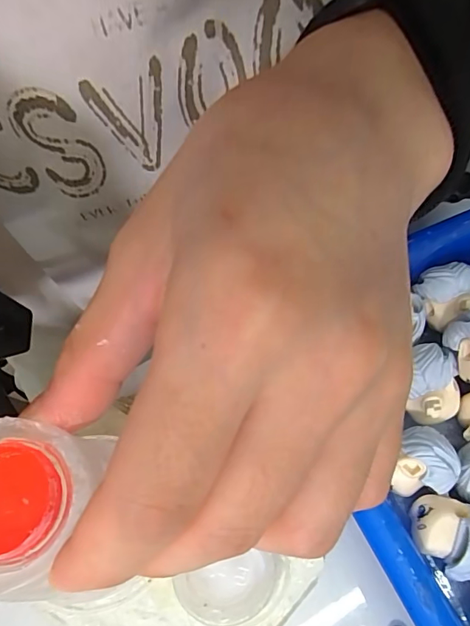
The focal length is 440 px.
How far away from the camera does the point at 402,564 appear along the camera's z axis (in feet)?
0.377

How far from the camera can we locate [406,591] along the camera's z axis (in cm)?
11.2

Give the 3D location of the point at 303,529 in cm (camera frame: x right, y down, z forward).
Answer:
(1.4, 4.6, 8.4)

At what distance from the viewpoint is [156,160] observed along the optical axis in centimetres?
22.4

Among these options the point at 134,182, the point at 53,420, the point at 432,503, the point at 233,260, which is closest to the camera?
the point at 233,260

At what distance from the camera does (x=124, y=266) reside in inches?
4.13

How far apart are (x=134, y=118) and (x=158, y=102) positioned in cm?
1.1

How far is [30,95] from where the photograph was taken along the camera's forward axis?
0.632 feet

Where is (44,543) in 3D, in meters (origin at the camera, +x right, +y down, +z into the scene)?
(-0.042, 0.052, 0.091)

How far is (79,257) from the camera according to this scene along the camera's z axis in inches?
10.55

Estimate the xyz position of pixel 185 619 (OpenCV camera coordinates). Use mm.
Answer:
(-17, 101, 126)

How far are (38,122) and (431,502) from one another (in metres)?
0.203

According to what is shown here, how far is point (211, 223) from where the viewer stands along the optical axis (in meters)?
0.080

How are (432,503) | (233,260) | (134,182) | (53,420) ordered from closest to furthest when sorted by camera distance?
(233,260)
(53,420)
(432,503)
(134,182)

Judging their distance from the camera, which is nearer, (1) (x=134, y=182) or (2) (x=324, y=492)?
(2) (x=324, y=492)

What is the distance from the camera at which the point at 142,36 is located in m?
0.181

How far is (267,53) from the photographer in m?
0.199

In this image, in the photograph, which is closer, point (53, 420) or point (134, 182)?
point (53, 420)

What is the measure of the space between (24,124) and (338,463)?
0.185 meters

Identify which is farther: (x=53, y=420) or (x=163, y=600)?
(x=163, y=600)

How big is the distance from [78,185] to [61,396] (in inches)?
5.62

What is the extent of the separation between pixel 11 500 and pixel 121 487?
4.3cm
